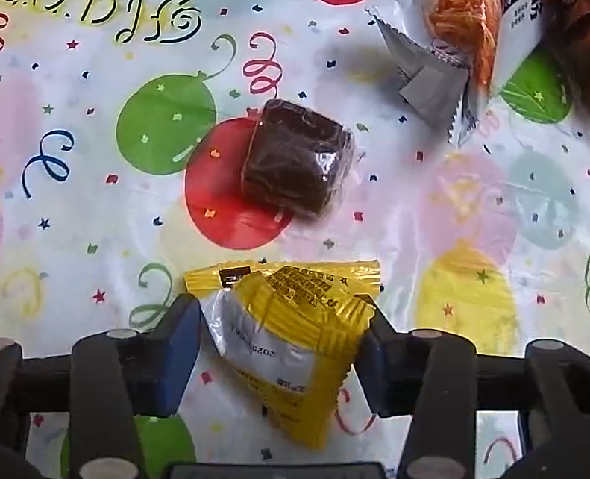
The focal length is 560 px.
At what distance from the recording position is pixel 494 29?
0.586 ft

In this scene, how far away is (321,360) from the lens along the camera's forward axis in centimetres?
14.1

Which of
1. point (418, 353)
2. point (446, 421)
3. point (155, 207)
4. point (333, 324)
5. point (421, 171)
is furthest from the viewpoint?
point (421, 171)

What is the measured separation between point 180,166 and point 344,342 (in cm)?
9.4

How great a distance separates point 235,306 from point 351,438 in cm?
6.5

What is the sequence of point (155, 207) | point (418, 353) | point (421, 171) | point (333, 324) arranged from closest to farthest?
1. point (418, 353)
2. point (333, 324)
3. point (155, 207)
4. point (421, 171)

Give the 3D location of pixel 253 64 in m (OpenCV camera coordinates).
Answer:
(-0.016, -0.069, 0.213)

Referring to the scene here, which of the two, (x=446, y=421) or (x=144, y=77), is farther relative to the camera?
(x=144, y=77)

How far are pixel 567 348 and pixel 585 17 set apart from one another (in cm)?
17.8

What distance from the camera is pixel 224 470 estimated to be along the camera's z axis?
0.210 ft

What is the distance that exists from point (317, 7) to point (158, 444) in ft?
0.606

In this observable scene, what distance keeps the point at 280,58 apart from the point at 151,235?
89 mm

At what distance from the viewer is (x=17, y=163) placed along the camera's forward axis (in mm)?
186

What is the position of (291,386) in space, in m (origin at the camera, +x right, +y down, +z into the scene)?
(-0.001, 0.040, 0.146)

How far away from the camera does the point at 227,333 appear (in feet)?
0.491

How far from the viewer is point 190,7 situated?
0.717 ft

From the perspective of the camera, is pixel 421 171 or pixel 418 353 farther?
pixel 421 171

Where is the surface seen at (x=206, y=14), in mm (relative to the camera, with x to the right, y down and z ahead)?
(-37, -93, 218)

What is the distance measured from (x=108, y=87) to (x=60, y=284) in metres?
0.078

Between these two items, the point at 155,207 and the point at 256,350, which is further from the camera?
the point at 155,207

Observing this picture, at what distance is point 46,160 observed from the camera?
0.188m

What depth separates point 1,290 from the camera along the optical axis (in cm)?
17.2

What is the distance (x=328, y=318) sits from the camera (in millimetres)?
139
